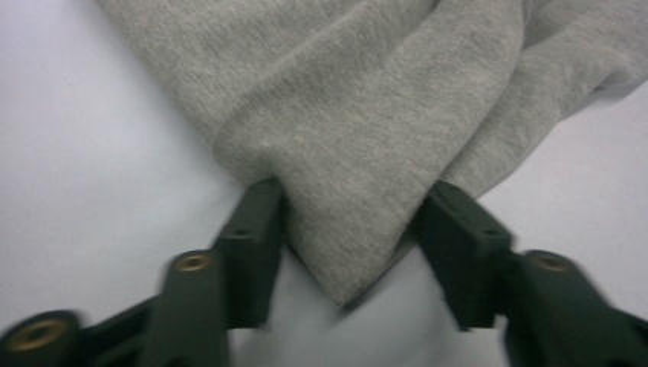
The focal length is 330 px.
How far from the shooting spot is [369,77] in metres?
0.101

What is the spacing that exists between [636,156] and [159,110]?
0.627 ft

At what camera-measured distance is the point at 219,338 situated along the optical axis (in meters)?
0.047

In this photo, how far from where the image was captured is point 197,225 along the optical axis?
11.4cm

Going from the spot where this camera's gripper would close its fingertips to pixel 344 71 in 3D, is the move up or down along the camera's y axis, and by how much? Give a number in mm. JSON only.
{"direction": "up", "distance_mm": 41}

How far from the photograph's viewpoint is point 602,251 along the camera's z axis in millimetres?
110

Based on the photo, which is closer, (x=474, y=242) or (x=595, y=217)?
(x=474, y=242)

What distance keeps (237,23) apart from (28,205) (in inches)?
3.86

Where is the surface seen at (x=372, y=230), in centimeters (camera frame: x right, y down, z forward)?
(1.2, 1.1, 8.2)

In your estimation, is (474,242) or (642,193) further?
(642,193)

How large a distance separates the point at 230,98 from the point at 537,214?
11.1cm

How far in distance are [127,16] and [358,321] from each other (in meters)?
0.128

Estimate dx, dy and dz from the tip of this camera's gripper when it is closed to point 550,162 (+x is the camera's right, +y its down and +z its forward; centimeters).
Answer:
(7.8, -1.6, 1.3)

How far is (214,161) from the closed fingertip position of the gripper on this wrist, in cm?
5.5

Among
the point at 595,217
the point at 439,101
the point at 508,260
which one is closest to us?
the point at 508,260

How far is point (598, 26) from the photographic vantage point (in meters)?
0.141

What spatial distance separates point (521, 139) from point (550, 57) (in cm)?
4.1

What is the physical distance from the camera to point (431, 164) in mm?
87

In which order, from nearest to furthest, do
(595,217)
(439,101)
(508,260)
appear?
(508,260) → (439,101) → (595,217)

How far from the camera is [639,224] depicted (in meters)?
0.115

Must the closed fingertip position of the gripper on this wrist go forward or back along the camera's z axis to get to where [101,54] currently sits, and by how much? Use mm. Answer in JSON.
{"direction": "forward", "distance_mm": 40}

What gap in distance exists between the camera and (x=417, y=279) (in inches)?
4.15

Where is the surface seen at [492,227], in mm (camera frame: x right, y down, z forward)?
(36, 9, 70)

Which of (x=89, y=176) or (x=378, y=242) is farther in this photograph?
(x=89, y=176)

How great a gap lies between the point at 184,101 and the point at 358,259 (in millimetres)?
70

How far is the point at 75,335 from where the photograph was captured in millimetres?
52

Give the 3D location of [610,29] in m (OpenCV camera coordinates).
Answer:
(0.121, -0.065, 0.139)
